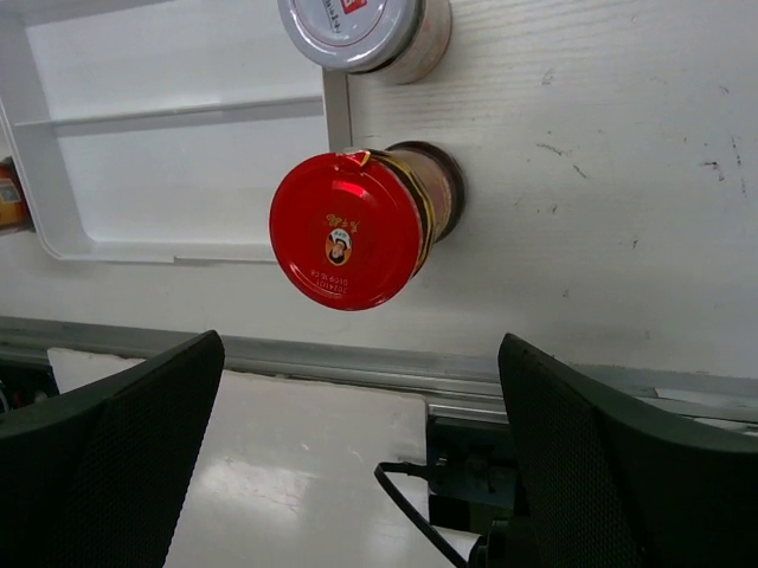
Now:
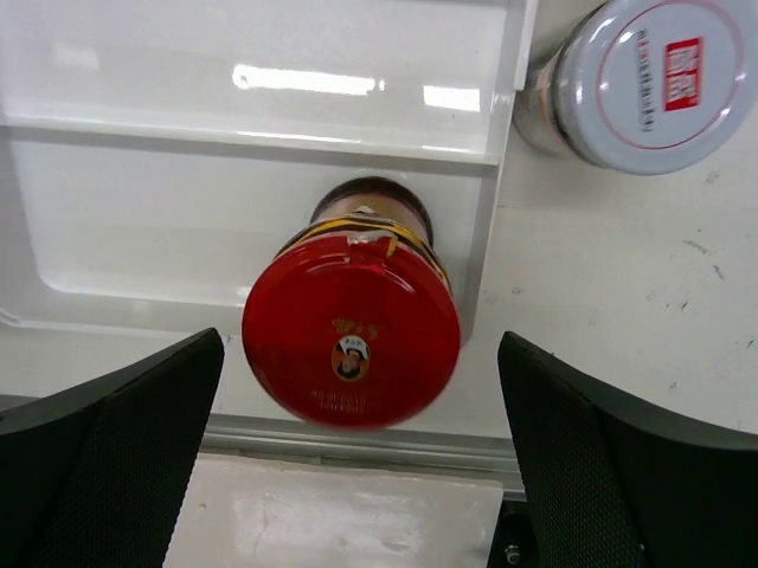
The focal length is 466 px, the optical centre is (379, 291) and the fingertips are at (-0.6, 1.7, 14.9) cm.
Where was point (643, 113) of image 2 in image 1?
[331, 19]
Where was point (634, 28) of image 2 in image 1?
out of view
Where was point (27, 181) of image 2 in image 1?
[69, 164]
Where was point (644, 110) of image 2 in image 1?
[331, 17]
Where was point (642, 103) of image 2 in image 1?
[328, 12]
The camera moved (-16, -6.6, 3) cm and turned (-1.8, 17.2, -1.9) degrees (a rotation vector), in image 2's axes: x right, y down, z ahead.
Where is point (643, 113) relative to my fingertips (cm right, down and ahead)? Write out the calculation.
Match in image 1: (331, 19)
Lens distortion: small
With the camera's turn undone = (331, 19) rotated by (1.8, -17.2, 1.9) degrees = (189, -28)
Shift in x = 189 - 643 = -454 px
Pixels from centre = 189 - 379 = -190 px
Depth = (focal length × move right - pixels from centre × move ahead) / shift = (466 × (-16) - (-190) × 3) / (-454) = (-7456 - (-570)) / (-454) = -6886 / (-454) = 15.2 cm
Right of the camera ≈ 8.8 cm
Down from the camera ≈ -5.9 cm
Offset = (right, down, depth) - fingertips = (8.8, -5.9, 15.2) - (-0.6, 1.7, 14.9) = (9.4, -7.6, 0.3) cm
Between the fingers? no
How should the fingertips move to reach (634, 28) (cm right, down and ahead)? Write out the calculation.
Match in image 1: out of view, so can't triangulate
Depth by eye ≈ 14.2 cm
Right of the camera ≈ 7.9 cm
Down from the camera ≈ -8.1 cm
Offset = (right, down, depth) - fingertips = (7.9, -8.1, 14.2) - (-0.6, 1.7, 14.9) = (8.5, -9.8, -0.7) cm
Between the fingers? no
